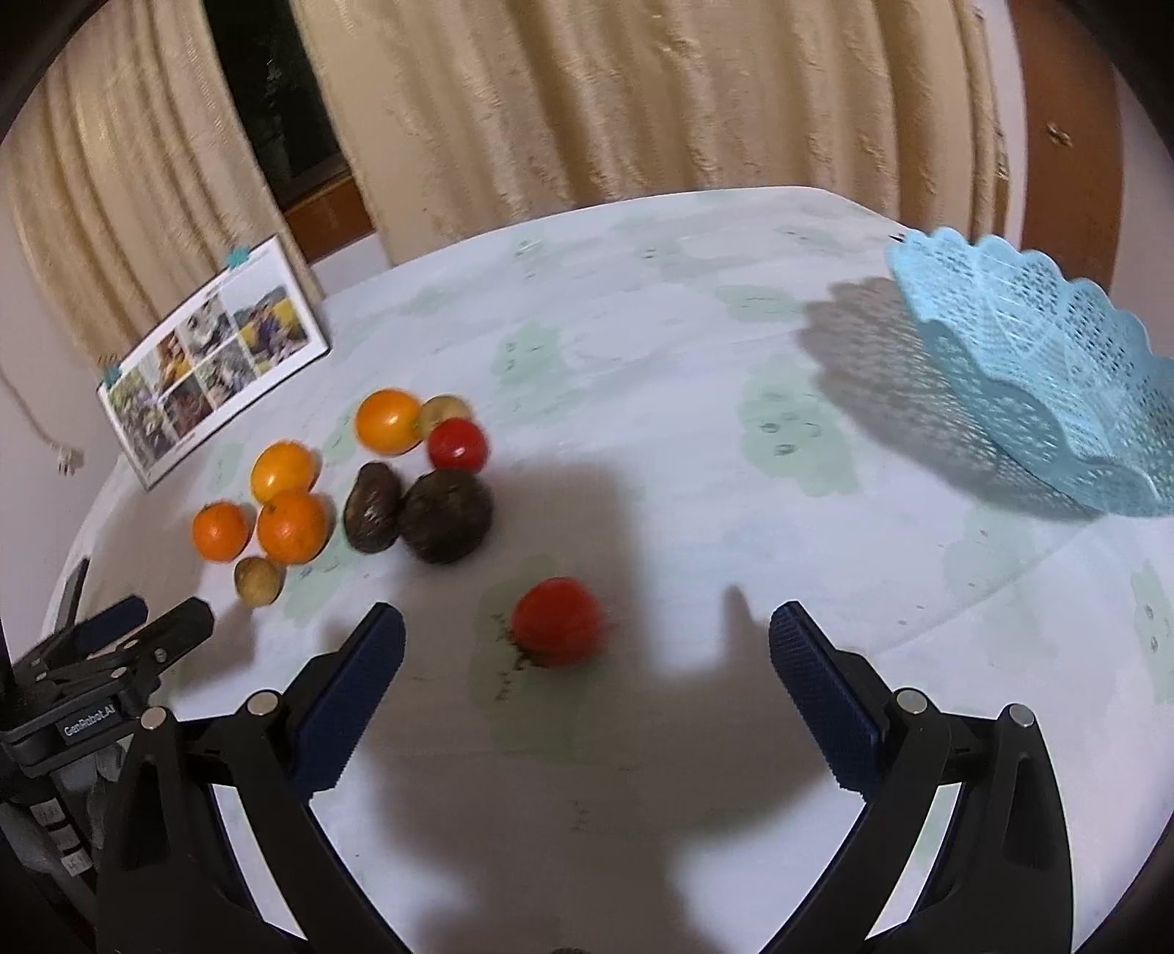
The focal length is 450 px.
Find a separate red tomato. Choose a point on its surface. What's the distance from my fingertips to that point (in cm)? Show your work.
Where the fingertips would meet: at (585, 605), depth ≈ 12.9 cm
Separate red tomato: at (557, 621), depth ≈ 12.2 cm
Forward = object depth - fingertip depth = 12.2 - 12.9 = -0.7 cm
Right of the fingertips ≈ -0.8 cm
Down from the fingertips ≈ 0.3 cm
Straight-line distance = √(forward² + right² + down²) = √((-0.7)² + (-0.8)² + 0.3²) = 1.1 cm
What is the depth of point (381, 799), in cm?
11.1
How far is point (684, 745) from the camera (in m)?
0.11
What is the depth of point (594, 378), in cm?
23.6
